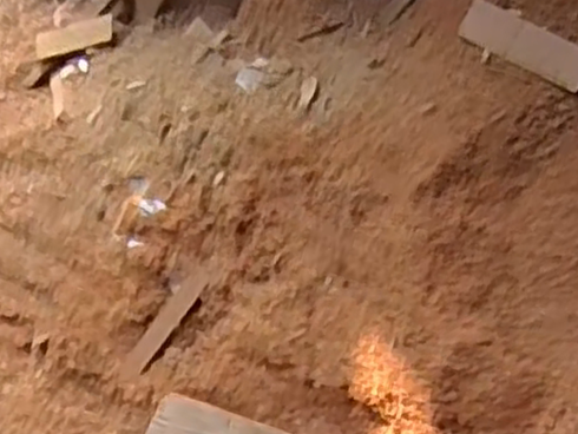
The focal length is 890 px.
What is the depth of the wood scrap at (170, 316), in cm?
115.6
